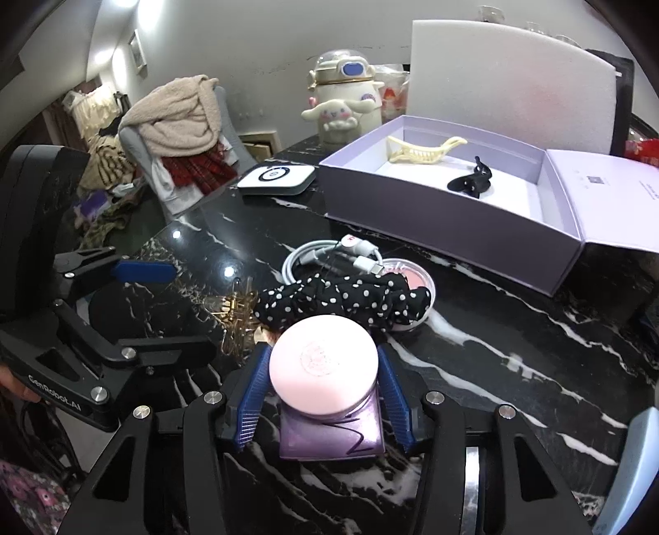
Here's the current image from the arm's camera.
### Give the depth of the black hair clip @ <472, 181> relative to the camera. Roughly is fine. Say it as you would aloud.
Twenty-two centimetres.

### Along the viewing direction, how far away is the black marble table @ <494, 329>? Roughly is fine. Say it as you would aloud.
Fourteen centimetres.

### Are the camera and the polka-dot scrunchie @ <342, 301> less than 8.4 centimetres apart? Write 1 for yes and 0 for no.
0

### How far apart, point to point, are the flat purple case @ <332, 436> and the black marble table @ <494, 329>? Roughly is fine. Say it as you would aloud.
Twelve centimetres.

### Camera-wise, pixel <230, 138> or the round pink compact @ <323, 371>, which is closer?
The round pink compact @ <323, 371>.

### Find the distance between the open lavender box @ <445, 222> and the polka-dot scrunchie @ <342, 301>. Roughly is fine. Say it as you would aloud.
Ten centimetres.

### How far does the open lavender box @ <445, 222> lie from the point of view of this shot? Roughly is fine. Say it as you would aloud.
Seventeen centimetres.

